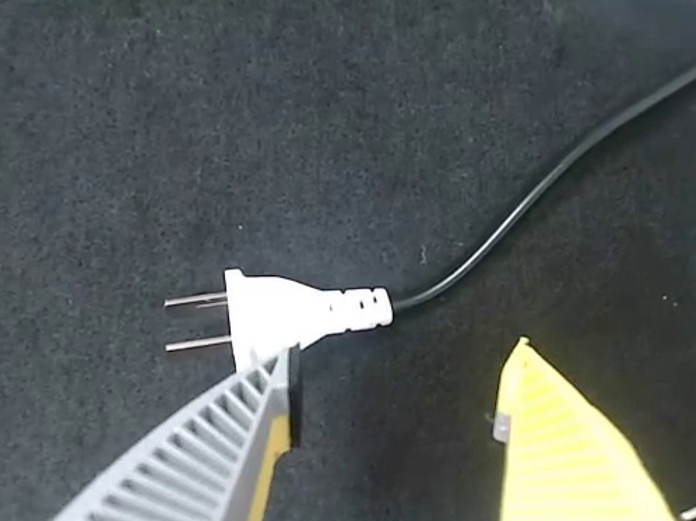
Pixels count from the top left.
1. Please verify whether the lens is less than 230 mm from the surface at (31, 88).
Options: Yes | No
Yes
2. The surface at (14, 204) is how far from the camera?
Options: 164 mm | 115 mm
164 mm
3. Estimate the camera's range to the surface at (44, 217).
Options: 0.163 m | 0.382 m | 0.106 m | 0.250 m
0.163 m
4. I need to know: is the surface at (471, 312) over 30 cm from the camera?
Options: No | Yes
No
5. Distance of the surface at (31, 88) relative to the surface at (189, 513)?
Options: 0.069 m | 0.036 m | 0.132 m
0.132 m
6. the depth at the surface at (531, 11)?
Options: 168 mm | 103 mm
168 mm
